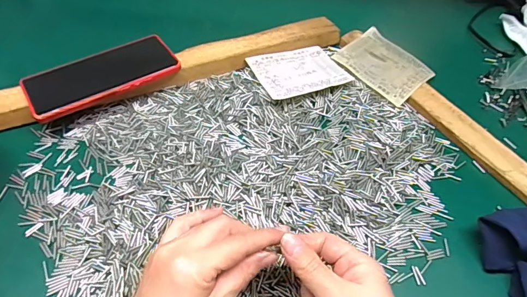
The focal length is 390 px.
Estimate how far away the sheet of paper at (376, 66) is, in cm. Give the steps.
Endpoints: (331, 56), (435, 74)
True size ~ 13.8 cm
Size in pixels = sqrt((435 - 331)**2 + (74 - 56)**2) = 106 px
Distance from the camera = focal length * true size / size in pixels = 390 * 13.8 / 106 = 50.8 cm
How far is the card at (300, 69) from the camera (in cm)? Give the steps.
Endpoints: (245, 59), (354, 78)
True size ~ 14.0 cm
Size in pixels = sqrt((354 - 245)**2 + (78 - 59)**2) = 111 px
Distance from the camera = focal length * true size / size in pixels = 390 * 14.0 / 111 = 49.2 cm
